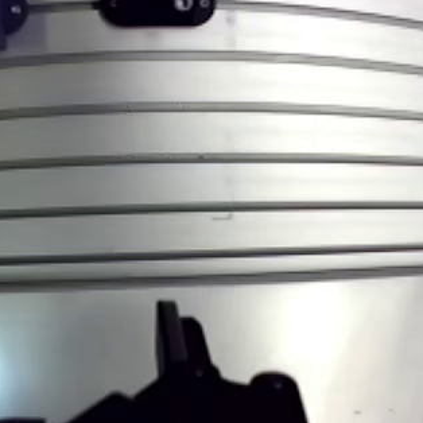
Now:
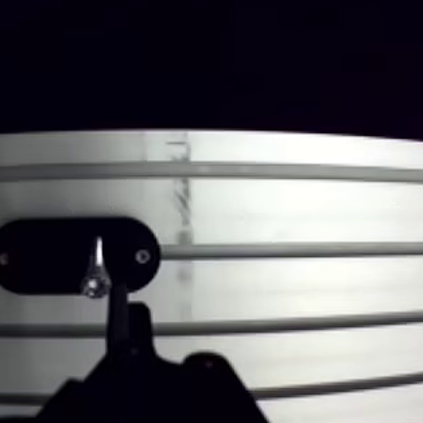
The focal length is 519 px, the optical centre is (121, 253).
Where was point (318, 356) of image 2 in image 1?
[323, 84]
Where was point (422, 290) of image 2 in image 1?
[391, 48]
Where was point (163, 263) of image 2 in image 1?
[216, 11]
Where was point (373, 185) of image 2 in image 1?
out of view
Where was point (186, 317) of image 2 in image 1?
[231, 46]
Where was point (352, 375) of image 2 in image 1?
[348, 102]
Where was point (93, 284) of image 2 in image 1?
[181, 2]
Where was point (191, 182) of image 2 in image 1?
out of view
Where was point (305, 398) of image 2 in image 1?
[316, 115]
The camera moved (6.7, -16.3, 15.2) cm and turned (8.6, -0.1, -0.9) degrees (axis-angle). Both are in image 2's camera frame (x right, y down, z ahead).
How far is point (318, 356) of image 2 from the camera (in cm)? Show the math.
Same point in image 1: (323, 84)
Lens distortion: too large to triangulate
Depth ≈ 33.0 cm
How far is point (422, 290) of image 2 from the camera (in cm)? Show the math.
Same point in image 1: (391, 48)
Lens distortion: too large to triangulate
Depth ≈ 32.1 cm
